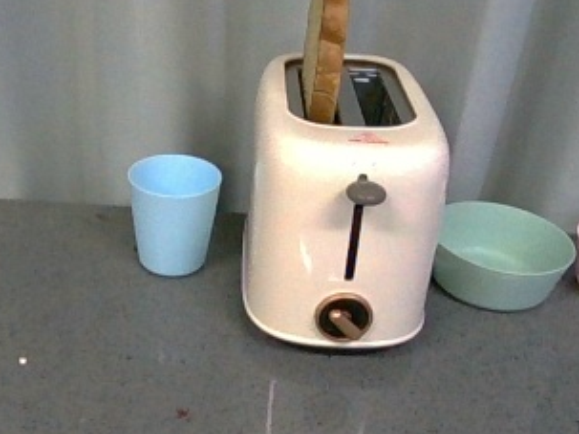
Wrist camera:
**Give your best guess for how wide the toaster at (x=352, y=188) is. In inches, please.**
The toaster at (x=352, y=188): about 5.0 inches.

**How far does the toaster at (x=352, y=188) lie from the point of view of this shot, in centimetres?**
Close to 46.6 centimetres.

